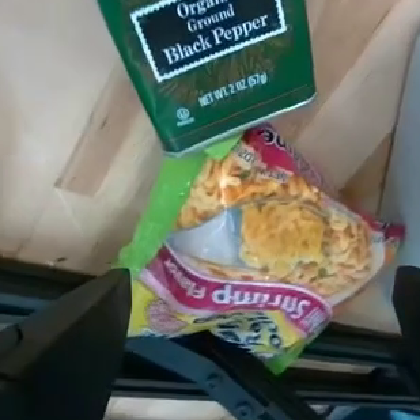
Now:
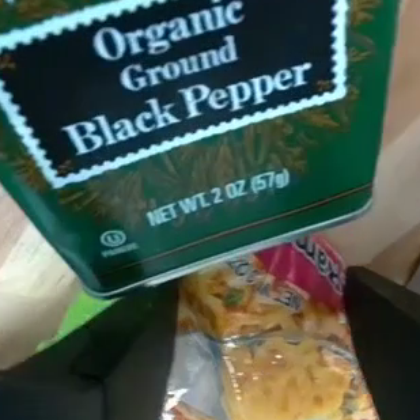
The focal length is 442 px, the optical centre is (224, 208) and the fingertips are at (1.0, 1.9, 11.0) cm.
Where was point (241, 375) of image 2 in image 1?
[254, 225]
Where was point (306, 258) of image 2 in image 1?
[286, 153]
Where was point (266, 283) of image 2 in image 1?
[263, 168]
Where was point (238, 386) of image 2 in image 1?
[252, 232]
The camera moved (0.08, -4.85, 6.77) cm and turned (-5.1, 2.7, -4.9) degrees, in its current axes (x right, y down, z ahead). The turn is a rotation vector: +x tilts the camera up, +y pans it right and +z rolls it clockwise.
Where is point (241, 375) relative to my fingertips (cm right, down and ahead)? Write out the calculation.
Match in image 1: (254, 225)
Lens distortion: small
Corrected for the turn = (254, 225) rotated by (5.1, -2.7, 4.9) degrees = (233, 187)
Parallax in y = 187 - 375 = -188 px
Pixels from centre = 187 - 208 = -21 px
Depth = (focal length * move down - pixels from centre * move ahead) / parallax = (442 * (-4.85) - (-21) * 6.77) / (-188) = (-2143.7 - (-142.17)) / (-188) = -2001.53 / (-188) = 10.6 cm
Right of the camera = (x - centre x) * depth / focal length = (241 - 224) * 10.6 / 442 = 0.4 cm
Down from the camera = (y - centre y) * depth / focal length = (375 - 208) * 10.6 / 442 = 4.0 cm
From the fingertips = (right, down, depth) - fingertips = (0.4, 4.0, 10.6) - (1.0, 1.9, 11.0) = (-0.6, 2.1, -0.4) cm
Would the fingertips close on that exact spot? no
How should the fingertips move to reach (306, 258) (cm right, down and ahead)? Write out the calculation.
Match in image 1: (286, 153)
Lens distortion: small
Corrected for the turn = (286, 153) rotated by (5.1, -2.7, 4.9) degrees = (272, 118)
Parallax in y = 118 - 258 = -140 px
Pixels from centre = 118 - 208 = -90 px
Depth = (focal length * move down - pixels from centre * move ahead) / parallax = (442 * (-4.85) - (-90) * 6.77) / (-140) = (-2143.7 - (-609.3)) / (-140) = -1534.4 / (-140) = 11.0 cm
Right of the camera = (x - centre x) * depth / focal length = (306 - 224) * 11.0 / 442 = 2.0 cm
Down from the camera = (y - centre y) * depth / focal length = (258 - 208) * 11.0 / 442 = 1.2 cm
From the fingertips = (right, down, depth) - fingertips = (2.0, 1.2, 11.0) - (1.0, 1.9, 11.0) = (1.0, -0.7, 0.0) cm
Would the fingertips close on that exact spot? yes
